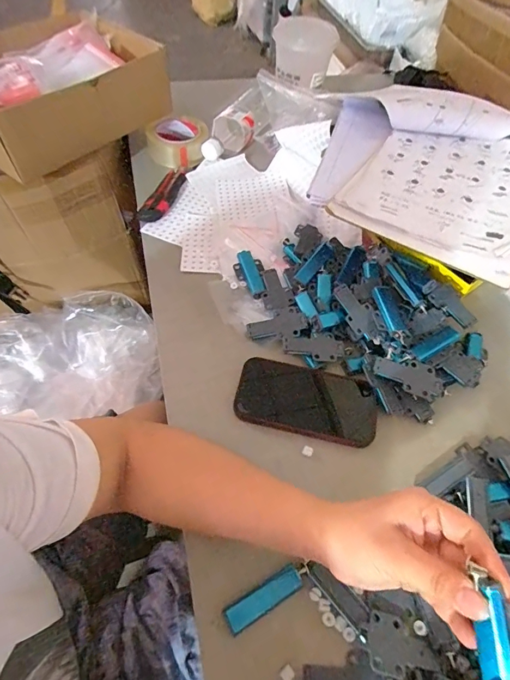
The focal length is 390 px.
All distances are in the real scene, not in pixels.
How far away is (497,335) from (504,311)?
51mm

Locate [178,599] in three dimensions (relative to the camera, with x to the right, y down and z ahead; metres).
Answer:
(-0.094, 0.317, 0.472)

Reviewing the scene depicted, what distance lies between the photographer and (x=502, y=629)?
226mm

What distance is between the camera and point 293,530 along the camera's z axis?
295 mm

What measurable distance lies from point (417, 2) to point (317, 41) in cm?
83.0

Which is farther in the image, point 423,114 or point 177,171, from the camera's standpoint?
point 177,171

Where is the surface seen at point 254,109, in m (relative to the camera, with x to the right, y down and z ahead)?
(-0.002, -0.462, 0.775)

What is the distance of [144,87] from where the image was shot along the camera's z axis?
627mm

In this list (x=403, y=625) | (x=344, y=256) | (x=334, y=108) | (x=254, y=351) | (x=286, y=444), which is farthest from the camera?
(x=334, y=108)

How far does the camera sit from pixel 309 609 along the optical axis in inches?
13.67

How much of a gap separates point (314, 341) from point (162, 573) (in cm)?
36.5

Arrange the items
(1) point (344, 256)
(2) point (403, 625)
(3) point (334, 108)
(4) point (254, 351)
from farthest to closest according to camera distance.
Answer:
(3) point (334, 108), (1) point (344, 256), (4) point (254, 351), (2) point (403, 625)

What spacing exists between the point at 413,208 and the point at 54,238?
0.611 meters

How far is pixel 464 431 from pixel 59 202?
0.699 meters

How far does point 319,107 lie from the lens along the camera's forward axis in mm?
696

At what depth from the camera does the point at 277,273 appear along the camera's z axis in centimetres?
55.7

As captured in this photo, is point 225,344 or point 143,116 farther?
point 143,116

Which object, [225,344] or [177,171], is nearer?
[225,344]

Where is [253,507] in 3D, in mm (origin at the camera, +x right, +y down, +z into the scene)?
(-2, 138, 318)

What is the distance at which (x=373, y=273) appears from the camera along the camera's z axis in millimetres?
527

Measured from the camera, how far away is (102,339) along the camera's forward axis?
0.815 m

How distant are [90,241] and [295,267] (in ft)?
1.409

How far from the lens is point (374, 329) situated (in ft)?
1.599
